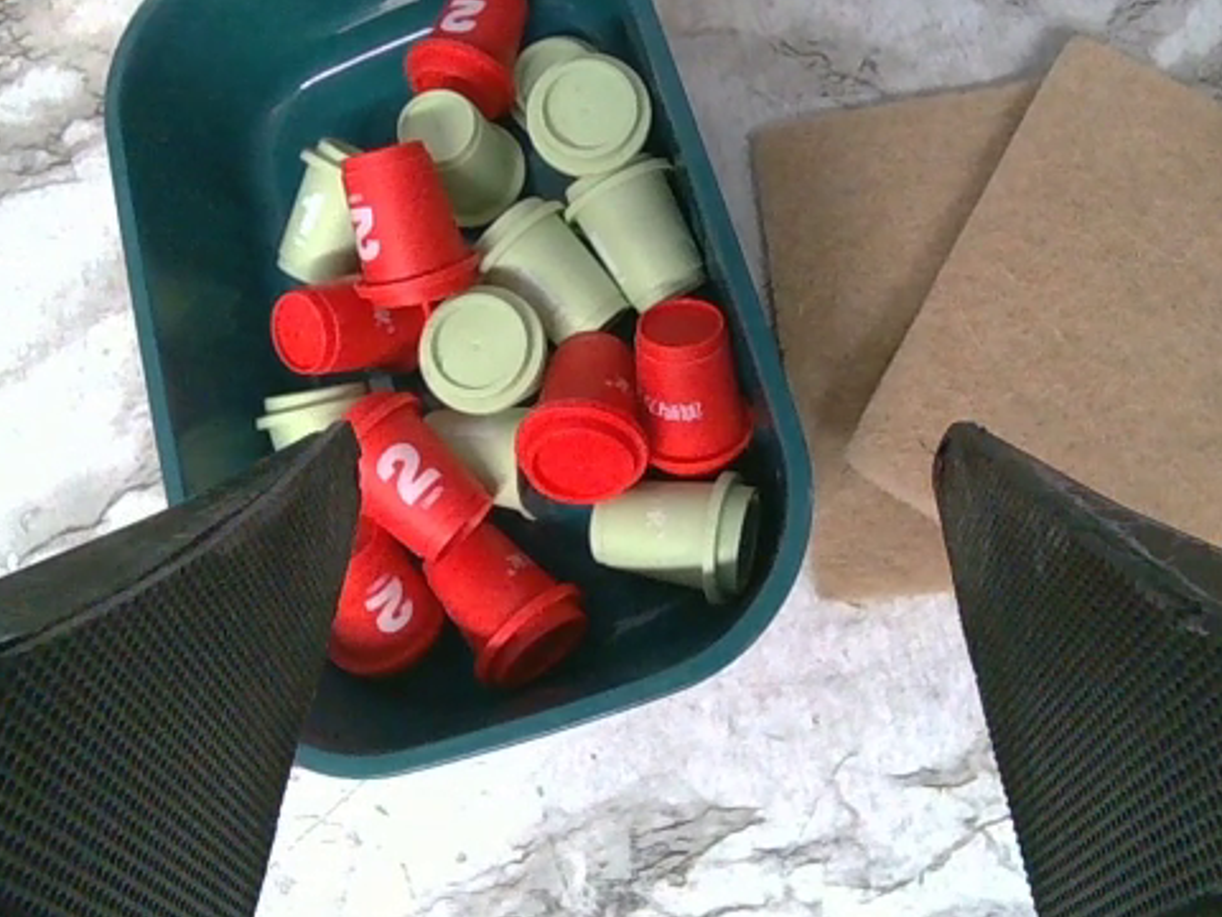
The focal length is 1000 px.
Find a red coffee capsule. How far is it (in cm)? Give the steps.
Location: (693, 408)
Opposite edges: (667, 301), (710, 474)
Apparent size = sqrt((710 - 667)^2 + (474 - 301)^2) = 178 px
Physical size ≈ 4.9 cm
Depth = focal length * physical size / apparent size = 1000 * 4.9 / 178 = 27.5 cm
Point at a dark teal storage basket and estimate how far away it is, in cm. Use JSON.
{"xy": [263, 52], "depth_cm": 33.3}
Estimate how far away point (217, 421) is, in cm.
28.7
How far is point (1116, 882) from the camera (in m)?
0.092
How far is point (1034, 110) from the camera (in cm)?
29.2
